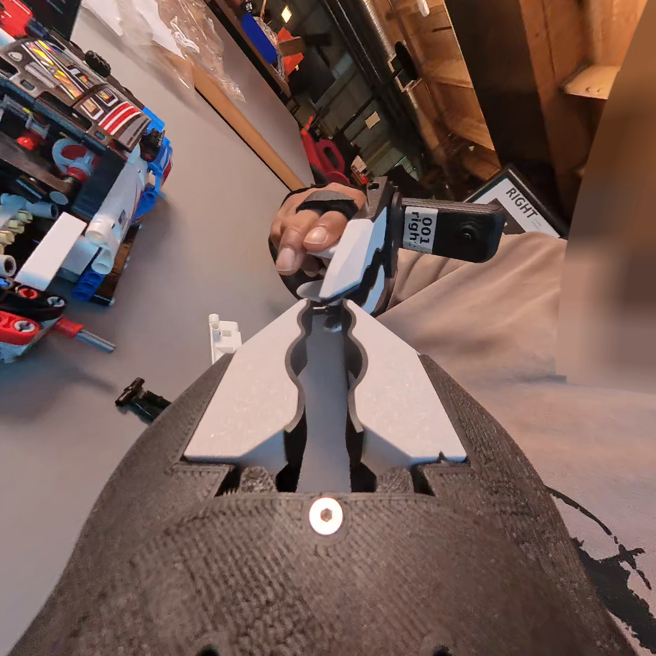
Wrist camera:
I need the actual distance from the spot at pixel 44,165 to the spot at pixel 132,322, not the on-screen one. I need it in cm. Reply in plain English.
The distance of the spot at pixel 44,165 from the spot at pixel 132,322 is about 8.1 cm.
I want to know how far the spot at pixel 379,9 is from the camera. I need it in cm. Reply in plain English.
The camera is separated from the spot at pixel 379,9 by 479.6 cm.
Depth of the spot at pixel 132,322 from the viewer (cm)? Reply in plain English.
The depth of the spot at pixel 132,322 is 16.4 cm.
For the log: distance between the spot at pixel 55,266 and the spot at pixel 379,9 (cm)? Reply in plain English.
The straight-line distance between the spot at pixel 55,266 and the spot at pixel 379,9 is 732.3 cm.
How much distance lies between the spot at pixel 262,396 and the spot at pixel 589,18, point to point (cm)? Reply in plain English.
The distance from the spot at pixel 262,396 to the spot at pixel 589,18 is 492.6 cm.
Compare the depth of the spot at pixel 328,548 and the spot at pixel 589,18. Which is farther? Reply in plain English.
In terms of distance to the camera, between the spot at pixel 328,548 and the spot at pixel 589,18 the larger belongs to the spot at pixel 589,18.
